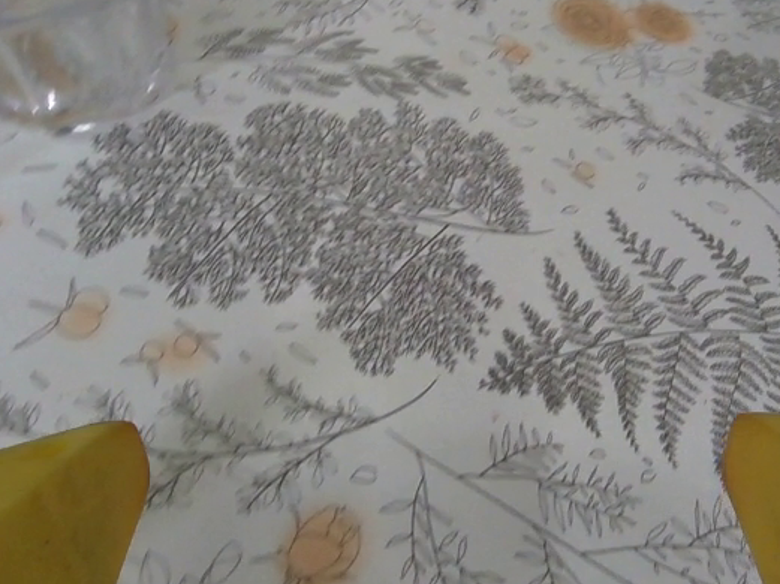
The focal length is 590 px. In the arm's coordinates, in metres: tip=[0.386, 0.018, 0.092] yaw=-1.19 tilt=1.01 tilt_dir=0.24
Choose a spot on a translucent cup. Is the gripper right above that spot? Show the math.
Translucent cup: at (57, 45)
Spot straight below the gripper: (374, 507)
Error right in the picture ~ -0.099 m
Error up in the picture ~ 0.113 m
Picture right, in the arm's axes = (cos(yaw), sin(yaw)) = (cos(-1.19), sin(-1.19)) = (0.372, -0.928)
Picture up, in the arm's axes = (-sin(yaw), cos(yaw)) = (0.928, 0.372)
Move = error right * picture right + error up * picture up = -0.099 * (0.372, -0.928) + 0.113 * (0.928, 0.372) = (0.068, 0.134) m
New position = tip + move = (0.386, 0.018) + (0.068, 0.134) = (0.454, 0.152) m
Distance to move = sqrt(0.068**2 + 0.134**2) = 0.150 m
Lined up (within 0.02 m)? 0.150 >= 0.02, so no
